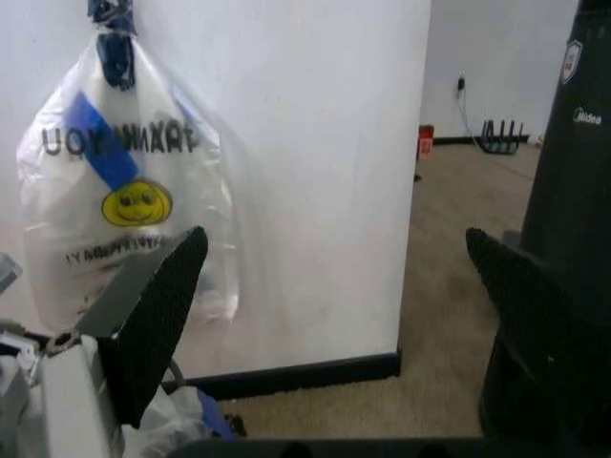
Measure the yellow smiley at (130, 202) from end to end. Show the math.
Actual size ≈ 10.5 cm
Opposite edges: (102, 204), (170, 201)
Size in pixels = √((170 - 102)² + (204 - 201)²) = 68 px
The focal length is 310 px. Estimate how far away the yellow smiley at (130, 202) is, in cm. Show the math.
Depth = focal length × actual size / size in pixels = 310 × 10.5 / 68 = 47.9 cm
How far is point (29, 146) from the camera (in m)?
0.45
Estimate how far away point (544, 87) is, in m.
2.57
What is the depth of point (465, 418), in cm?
64.6
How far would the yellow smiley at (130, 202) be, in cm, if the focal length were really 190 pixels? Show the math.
Depth = focal length × actual size / size in pixels = 190 × 10.5 / 68 = 29.3 cm
